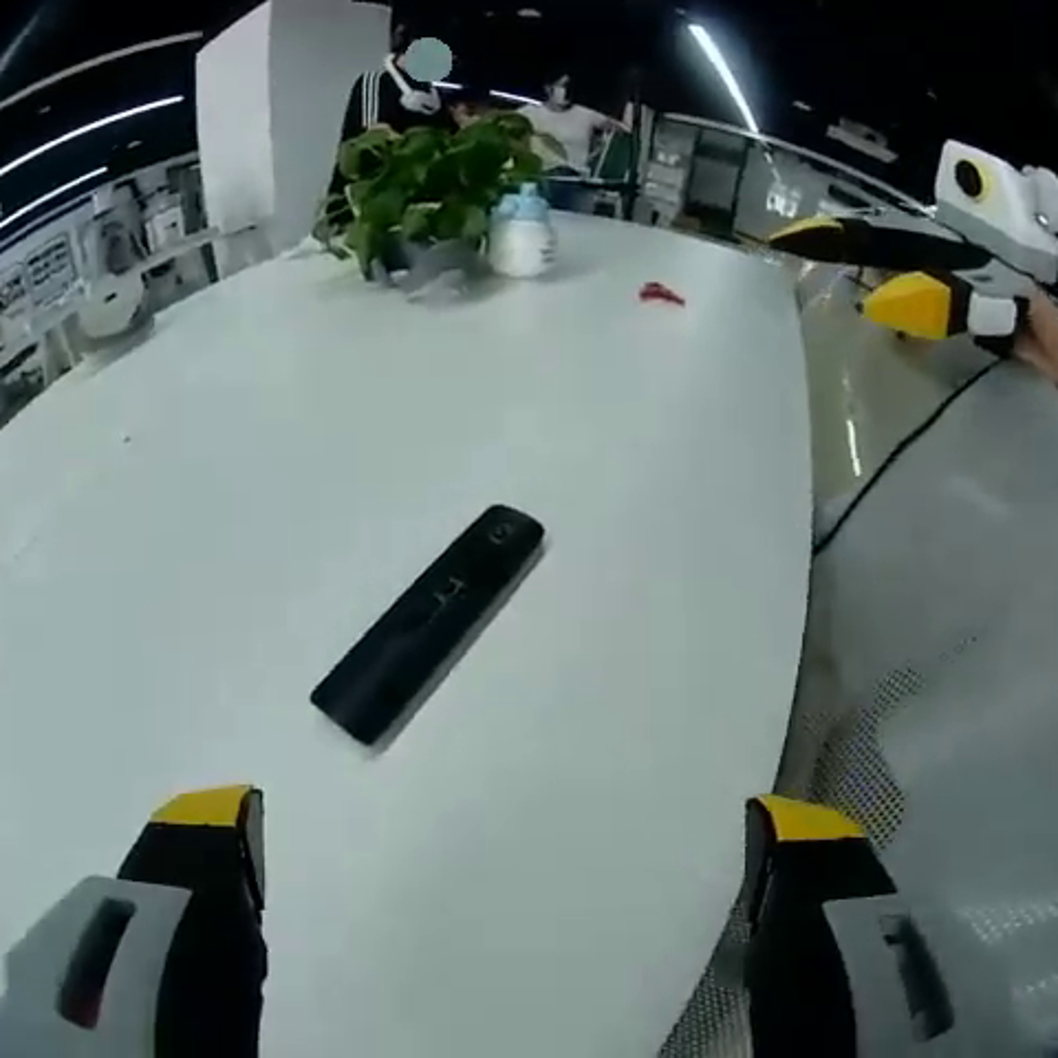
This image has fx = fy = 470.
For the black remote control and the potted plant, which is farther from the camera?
Of the black remote control and the potted plant, the one with the larger depth is the potted plant.
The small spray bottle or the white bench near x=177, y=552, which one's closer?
Of the two, the white bench and the small spray bottle, the one nearest the camera is the white bench.
